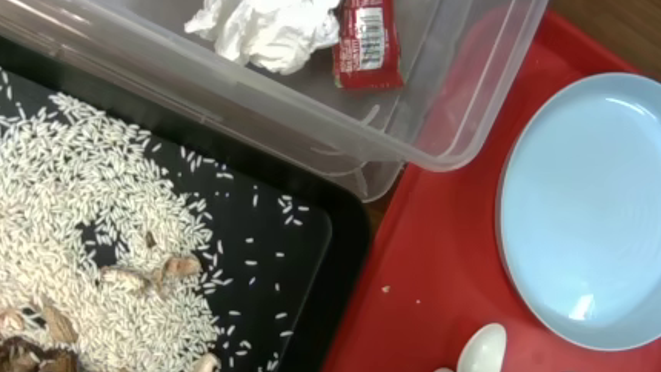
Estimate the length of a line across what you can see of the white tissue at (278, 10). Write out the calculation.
True size: about 6.8 cm
Opposite edges: (199, 10), (331, 10)
Apparent size = 331 - 199 = 132 px
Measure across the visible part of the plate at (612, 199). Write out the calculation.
True size: about 18.8 cm
Opposite edges: (612, 74), (612, 349)
Apparent size = 349 - 74 = 275 px
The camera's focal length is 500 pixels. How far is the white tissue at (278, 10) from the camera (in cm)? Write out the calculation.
Depth = focal length * true size / apparent size = 500 * 6.8 / 132 = 25.8 cm
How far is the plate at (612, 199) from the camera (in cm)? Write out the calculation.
Depth = focal length * true size / apparent size = 500 * 18.8 / 275 = 34.2 cm
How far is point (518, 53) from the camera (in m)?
0.218
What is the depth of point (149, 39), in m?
0.188
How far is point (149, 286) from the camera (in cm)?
27.6
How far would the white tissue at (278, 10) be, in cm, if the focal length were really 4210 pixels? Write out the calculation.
Depth = focal length * true size / apparent size = 4210 * 6.8 / 132 = 216.9 cm
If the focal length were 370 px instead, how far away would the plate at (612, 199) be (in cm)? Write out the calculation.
Depth = focal length * true size / apparent size = 370 * 18.8 / 275 = 25.3 cm
